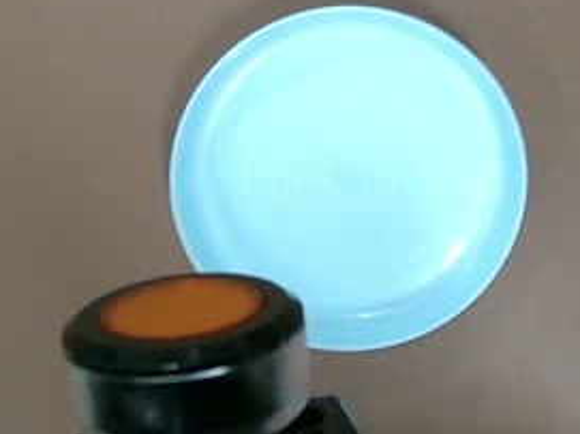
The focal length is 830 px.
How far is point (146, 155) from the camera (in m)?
0.456
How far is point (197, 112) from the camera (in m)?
0.435
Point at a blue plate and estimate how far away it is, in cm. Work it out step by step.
Pixel: (349, 169)
Opposite edges: (207, 73), (498, 270)
Size in pixels = √((498 − 207)² + (270 − 73)²) = 351 px
Physical size ≈ 18.7 cm
Depth = focal length × physical size / size in pixels = 830 × 18.7 / 351 = 44.2 cm
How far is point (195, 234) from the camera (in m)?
0.451
